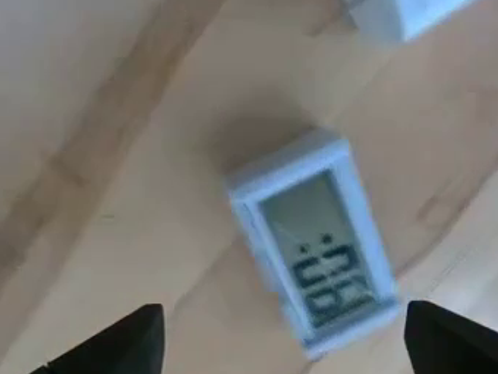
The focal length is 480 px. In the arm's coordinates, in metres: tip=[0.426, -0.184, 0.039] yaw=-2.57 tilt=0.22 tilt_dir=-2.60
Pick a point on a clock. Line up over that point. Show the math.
Clock: at (295, 191)
Spot straight below the gripper: (264, 272)
Error right in the image: about 0.007 m
Error up in the image: about 0.024 m
Image right, in the arm's axes = (cos(yaw), sin(yaw)) = (cos(-2.57), sin(-2.57)) = (-0.841, -0.541)
Image up, in the arm's axes = (-sin(yaw), cos(yaw)) = (0.541, -0.841)
Move = error right * image right + error up * image up = 0.007 * (-0.841, -0.541) + 0.024 * (0.541, -0.841) = (0.007, -0.024) m
New position = tip + move = (0.426, -0.184) + (0.007, -0.024) = (0.433, -0.208) m
Length of the move = sqrt(0.007^2 + (-0.024)^2) = 0.025 m
Already lined up (within 0.02 m)? 0.025 >= 0.02, so no
